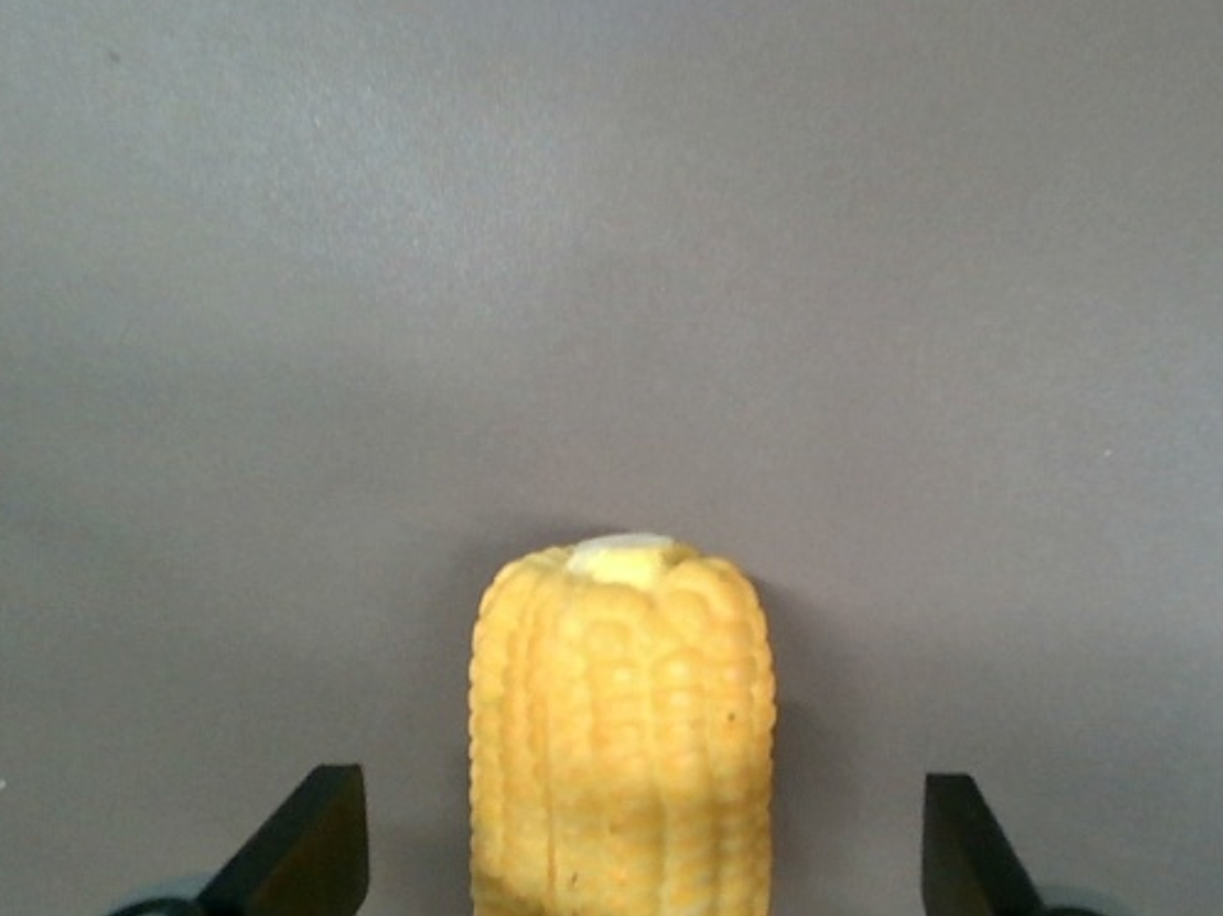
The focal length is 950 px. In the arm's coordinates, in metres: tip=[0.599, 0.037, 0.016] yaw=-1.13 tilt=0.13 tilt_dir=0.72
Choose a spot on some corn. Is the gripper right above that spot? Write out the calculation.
Corn: at (620, 664)
Where the gripper would land: (653, 794)
Error right in the image ≈ -0.003 m
Error up in the image ≈ 0.027 m
Image right, in the arm's axes = (cos(yaw), sin(yaw)) = (cos(-1.13), sin(-1.13)) = (0.427, -0.904)
Image up, in the arm's axes = (-sin(yaw), cos(yaw)) = (0.904, 0.427)
Move = error right * image right + error up * image up = -0.003 * (0.427, -0.904) + 0.027 * (0.904, 0.427) = (0.023, 0.014) m
New position = tip + move = (0.599, 0.037) + (0.023, 0.014) = (0.622, 0.051) m
Length of the move = sqrt(0.023^2 + 0.014^2) = 0.027 m
Lined up (within 0.02 m)? 0.027 >= 0.02, so no
